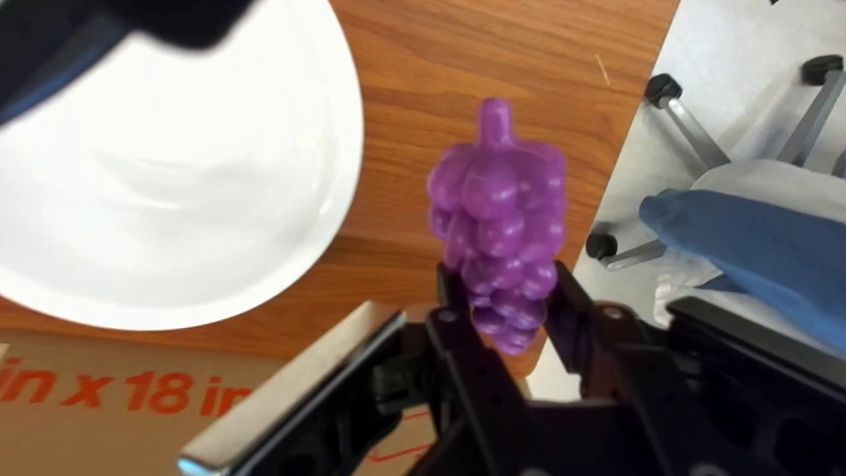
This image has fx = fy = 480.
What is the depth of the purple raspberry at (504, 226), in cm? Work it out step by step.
Real size ≈ 4.0 cm
Opposite edges: (431, 229), (564, 225)
Apparent size = sqrt((564 - 431)^2 + (229 - 225)^2) = 133 px
Distance = focal length * real size / apparent size = 480 * 4.0 / 133 = 14.4 cm
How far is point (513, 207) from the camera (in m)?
0.14
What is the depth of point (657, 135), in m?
1.16
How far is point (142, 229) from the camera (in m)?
0.28
